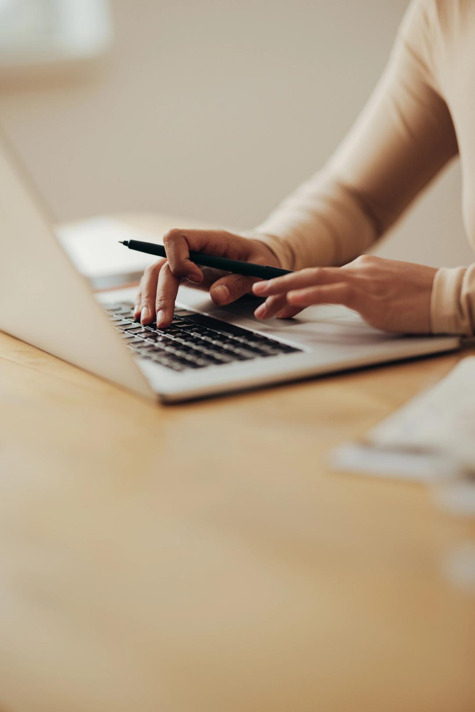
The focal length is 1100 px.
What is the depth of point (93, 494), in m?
0.660
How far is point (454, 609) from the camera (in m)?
0.562
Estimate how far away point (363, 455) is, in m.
0.671
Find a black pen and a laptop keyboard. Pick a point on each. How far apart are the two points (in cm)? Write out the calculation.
Black pen: at (211, 261), depth ~ 97.0 cm
Laptop keyboard: at (192, 340), depth ~ 86.1 cm
Gap in the image plane ~ 7.2 cm
Depth gap = 97.0 - 86.1 = 10.9 cm
Straight-line distance = sqrt(gap in the image plane**2 + depth gap**2) = sqrt(7.2**2 + 10.9**2) = 13.1 cm
